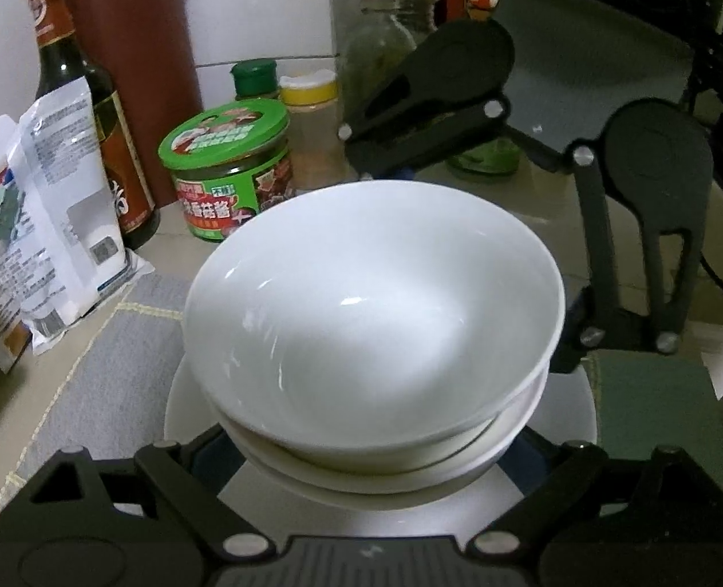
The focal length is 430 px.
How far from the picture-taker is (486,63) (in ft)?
0.47

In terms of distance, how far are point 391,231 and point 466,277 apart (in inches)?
1.28

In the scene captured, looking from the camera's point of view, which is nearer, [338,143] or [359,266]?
[359,266]

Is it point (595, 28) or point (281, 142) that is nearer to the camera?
point (595, 28)

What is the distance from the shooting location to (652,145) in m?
0.11

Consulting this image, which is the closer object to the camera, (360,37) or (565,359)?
(565,359)

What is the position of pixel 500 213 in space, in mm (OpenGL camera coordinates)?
(46, 27, -135)

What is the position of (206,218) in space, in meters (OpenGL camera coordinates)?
(-0.116, 0.057, -0.302)

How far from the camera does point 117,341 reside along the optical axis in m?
0.25

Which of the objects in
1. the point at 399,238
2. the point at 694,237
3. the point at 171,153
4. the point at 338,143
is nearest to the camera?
the point at 694,237

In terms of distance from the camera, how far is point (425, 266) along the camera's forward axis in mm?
157

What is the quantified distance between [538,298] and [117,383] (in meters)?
0.23

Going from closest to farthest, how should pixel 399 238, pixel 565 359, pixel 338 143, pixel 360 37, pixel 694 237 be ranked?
pixel 694 237, pixel 565 359, pixel 399 238, pixel 360 37, pixel 338 143

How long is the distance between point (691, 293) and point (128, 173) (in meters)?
0.35

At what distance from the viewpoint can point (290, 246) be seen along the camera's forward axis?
154mm

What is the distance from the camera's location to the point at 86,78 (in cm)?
22.9

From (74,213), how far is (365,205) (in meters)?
0.22

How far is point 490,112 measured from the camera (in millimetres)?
145

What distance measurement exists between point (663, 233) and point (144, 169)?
0.36m

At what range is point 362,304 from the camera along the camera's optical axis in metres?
0.16

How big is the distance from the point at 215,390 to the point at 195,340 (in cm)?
1.8

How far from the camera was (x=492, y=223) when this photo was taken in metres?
0.14

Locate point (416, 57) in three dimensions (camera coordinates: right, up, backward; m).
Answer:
(0.023, 0.101, -0.160)
